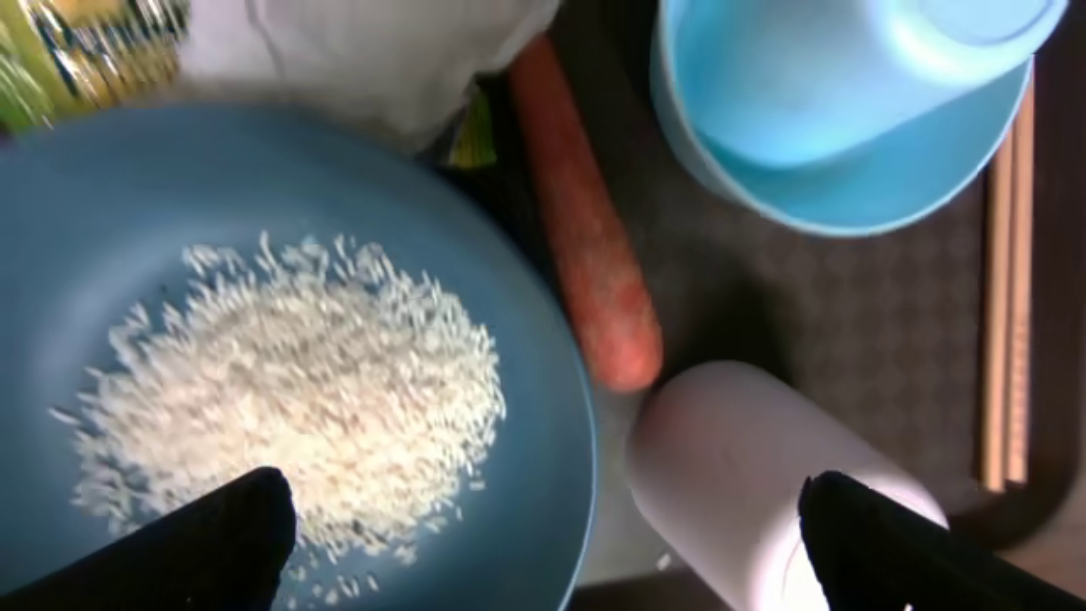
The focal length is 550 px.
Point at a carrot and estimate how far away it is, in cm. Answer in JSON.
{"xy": [604, 294], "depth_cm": 17.7}
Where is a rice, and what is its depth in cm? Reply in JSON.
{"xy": [314, 372], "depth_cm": 18.5}
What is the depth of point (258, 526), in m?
0.086
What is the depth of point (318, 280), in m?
0.184
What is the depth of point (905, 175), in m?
0.177
